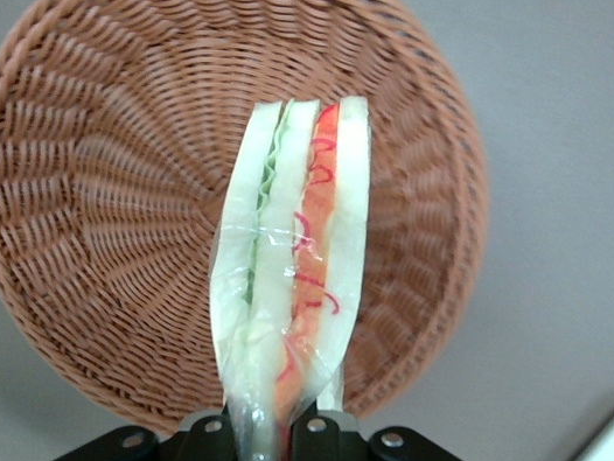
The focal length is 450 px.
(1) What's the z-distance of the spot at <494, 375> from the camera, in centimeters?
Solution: 32.3 cm
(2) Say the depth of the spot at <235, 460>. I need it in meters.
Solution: 0.112 m
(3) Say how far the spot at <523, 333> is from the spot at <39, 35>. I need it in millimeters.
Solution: 348 mm
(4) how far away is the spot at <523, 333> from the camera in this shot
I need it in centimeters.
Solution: 31.4 cm
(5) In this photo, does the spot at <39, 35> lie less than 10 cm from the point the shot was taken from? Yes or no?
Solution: no
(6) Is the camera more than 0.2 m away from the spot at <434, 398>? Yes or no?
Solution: yes
